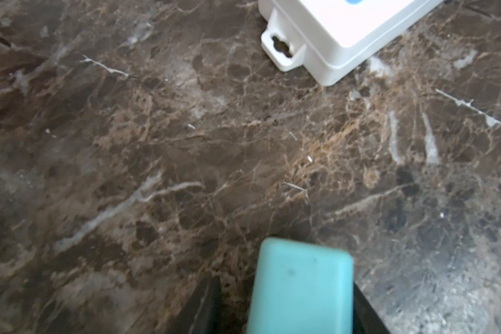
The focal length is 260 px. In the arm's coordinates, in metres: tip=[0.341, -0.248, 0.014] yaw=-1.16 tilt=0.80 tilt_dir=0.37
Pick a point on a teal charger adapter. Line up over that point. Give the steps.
Teal charger adapter: at (299, 309)
Spot straight below the gripper: (276, 290)
Error right in the image ≈ 0.005 m
Error up in the image ≈ 0.001 m
Image right, in the arm's axes = (cos(yaw), sin(yaw)) = (cos(-1.16), sin(-1.16)) = (0.399, -0.917)
Image up, in the arm's axes = (-sin(yaw), cos(yaw)) = (0.917, 0.399)
Move = error right · image right + error up · image up = 0.005 · (0.399, -0.917) + 0.001 · (0.917, 0.399) = (0.003, -0.004) m
Target = tip + move = (0.341, -0.248) + (0.003, -0.004) = (0.344, -0.252) m
Length of the move = √(0.003² + (-0.004)²) = 0.005 m
Lined up before the move (within 0.02 m)? 0.005 < 0.02, so yes
